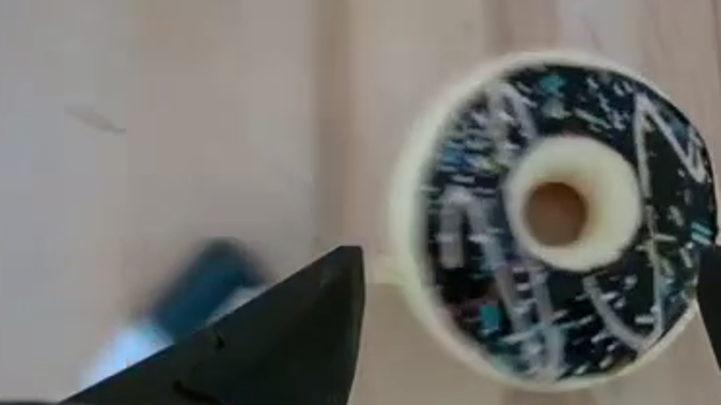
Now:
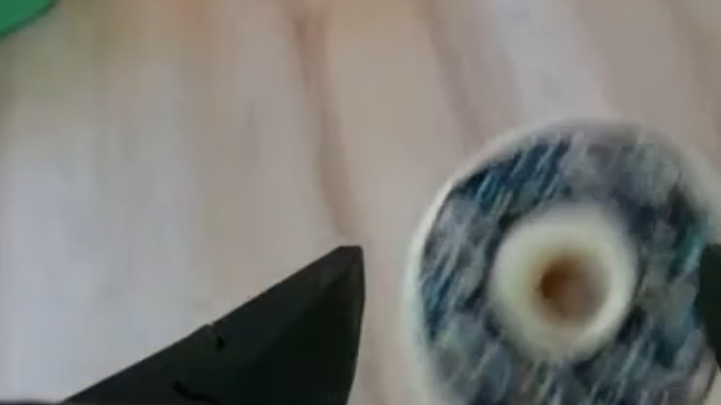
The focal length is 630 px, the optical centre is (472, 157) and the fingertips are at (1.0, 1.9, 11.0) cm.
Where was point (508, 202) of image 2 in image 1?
[546, 113]
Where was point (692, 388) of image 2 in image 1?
[656, 334]
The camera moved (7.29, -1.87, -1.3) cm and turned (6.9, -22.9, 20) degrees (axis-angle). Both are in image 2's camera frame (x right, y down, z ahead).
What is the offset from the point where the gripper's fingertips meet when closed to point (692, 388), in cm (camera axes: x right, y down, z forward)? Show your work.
Same point in image 1: (656, 334)
Lens distortion: small
With the camera's turn undone = (656, 334) rotated by (-6.9, 22.9, -20) degrees = (1086, 327)
Disparity in x = 1086 − 692 = 394 px
Pixels from centre = 1086 − 472 = 614 px
Depth = (focal length × move right − pixels from centre × move ahead) / disparity = (630 × 7.29 − 614 × (-1.3)) / 394 = (4592.7 − (-798.2)) / 394 = 5390.9 / 394 = 13.7 cm
Right of the camera = (x − centre x) × depth / focal length = (692 − 472) × 13.7 / 630 = 4.8 cm
Down from the camera = (y − centre y) × depth / focal length = (388 − 157) × 13.7 / 630 = 5.0 cm
From the fingertips = (right, down, depth) − fingertips = (4.8, 5.0, 13.7) − (1.0, 1.9, 11.0) = (3.8, 3.1, 2.7) cm
Would closing now pinch that exact spot? no
